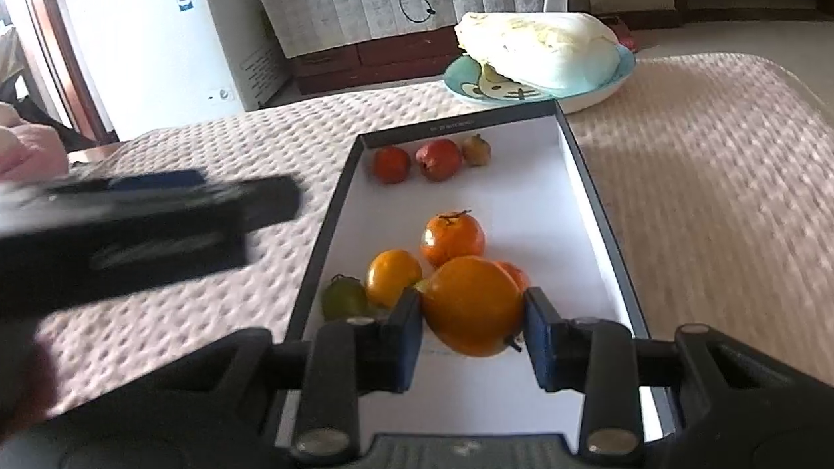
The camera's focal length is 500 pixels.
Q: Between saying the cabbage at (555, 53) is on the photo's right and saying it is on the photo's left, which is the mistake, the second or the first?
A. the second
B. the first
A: A
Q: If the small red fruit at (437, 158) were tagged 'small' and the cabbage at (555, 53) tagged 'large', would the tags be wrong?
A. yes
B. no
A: B
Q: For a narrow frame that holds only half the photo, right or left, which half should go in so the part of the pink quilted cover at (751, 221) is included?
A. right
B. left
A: A
